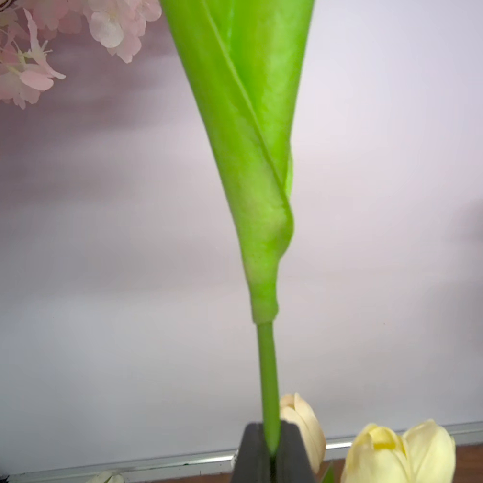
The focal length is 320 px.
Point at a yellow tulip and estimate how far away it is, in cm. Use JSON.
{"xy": [376, 482], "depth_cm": 14.5}
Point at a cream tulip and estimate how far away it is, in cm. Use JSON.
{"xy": [296, 410], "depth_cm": 20.6}
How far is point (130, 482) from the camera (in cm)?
50.8
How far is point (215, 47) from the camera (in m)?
0.063
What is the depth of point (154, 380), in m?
0.491
